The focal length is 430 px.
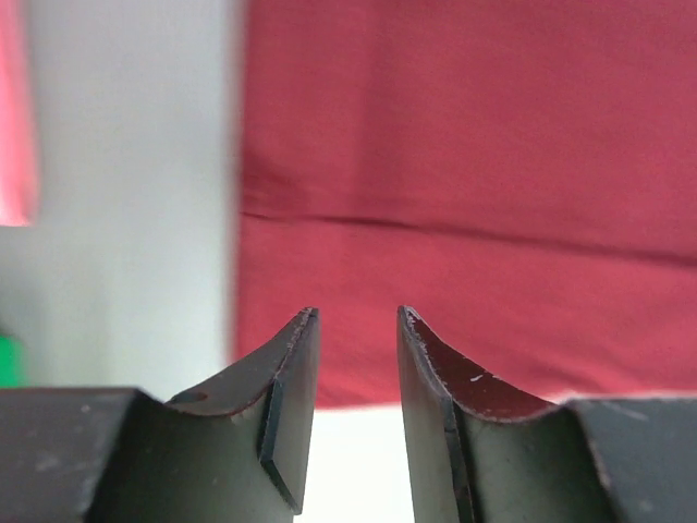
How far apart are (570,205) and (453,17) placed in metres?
0.12

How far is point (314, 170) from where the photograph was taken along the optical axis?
0.20 metres

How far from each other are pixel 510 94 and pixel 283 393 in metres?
0.19

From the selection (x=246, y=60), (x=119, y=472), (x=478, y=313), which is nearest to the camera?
(x=119, y=472)

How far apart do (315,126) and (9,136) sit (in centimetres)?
11.8

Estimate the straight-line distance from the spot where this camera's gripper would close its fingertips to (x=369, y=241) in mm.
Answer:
72

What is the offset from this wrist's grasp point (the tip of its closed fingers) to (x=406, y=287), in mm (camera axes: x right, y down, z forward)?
(27, -6, 79)

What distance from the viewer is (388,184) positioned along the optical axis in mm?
204

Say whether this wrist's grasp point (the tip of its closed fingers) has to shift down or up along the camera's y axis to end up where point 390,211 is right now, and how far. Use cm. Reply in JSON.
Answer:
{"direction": "up", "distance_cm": 4.4}

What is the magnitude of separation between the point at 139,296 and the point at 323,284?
8.9 cm

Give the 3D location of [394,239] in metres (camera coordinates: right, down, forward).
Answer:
(0.021, -0.012, 0.217)

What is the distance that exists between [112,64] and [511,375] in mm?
266

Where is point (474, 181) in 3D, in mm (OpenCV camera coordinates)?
(61, -41, 214)

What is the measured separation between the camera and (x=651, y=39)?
0.685ft

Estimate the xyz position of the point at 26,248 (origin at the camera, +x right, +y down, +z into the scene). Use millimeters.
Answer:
(-144, -6, 185)

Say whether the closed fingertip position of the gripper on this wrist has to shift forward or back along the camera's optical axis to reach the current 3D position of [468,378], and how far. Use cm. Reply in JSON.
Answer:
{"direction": "back", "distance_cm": 6.5}

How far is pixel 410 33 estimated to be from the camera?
0.19 meters

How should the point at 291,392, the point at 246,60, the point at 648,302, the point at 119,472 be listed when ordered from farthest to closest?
the point at 648,302
the point at 246,60
the point at 291,392
the point at 119,472

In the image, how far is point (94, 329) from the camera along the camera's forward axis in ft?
0.67

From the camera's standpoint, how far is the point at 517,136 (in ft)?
0.70

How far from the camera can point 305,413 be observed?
0.10m

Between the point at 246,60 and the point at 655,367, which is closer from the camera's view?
the point at 246,60

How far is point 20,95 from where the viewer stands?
163mm

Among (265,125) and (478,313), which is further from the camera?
(478,313)

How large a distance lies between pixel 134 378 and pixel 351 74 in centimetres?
18.3

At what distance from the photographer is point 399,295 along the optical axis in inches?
9.03
